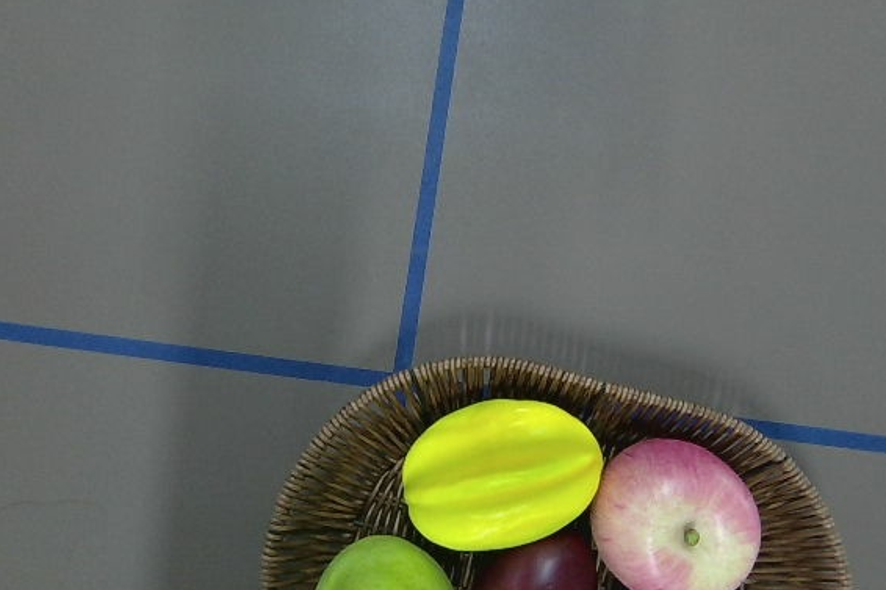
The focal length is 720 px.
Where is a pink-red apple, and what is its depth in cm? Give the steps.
Position in the image: (675, 517)
Endpoints: (604, 471), (745, 577)
Size in the image = sqrt((745 - 604)^2 + (577 - 471)^2) = 176 px
True size: about 8.4 cm
Depth = focal length * true size / size in the image = 720 * 8.4 / 176 = 34.4 cm
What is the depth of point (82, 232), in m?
0.420
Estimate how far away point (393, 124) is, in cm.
43.6
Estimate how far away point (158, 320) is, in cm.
41.9
